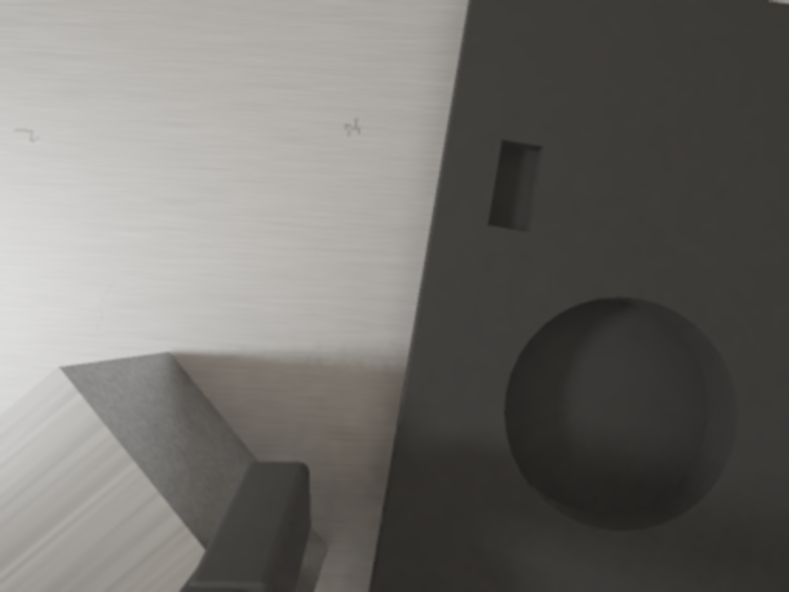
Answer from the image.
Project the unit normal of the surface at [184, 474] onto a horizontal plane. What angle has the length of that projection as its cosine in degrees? 0 degrees
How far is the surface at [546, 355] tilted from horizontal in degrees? 0 degrees
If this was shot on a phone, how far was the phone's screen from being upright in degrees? 88 degrees
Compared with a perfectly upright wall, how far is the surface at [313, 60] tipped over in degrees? 90 degrees
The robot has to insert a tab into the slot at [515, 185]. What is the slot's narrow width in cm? 0.9 cm
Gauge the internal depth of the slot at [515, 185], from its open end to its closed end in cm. 0.4 cm
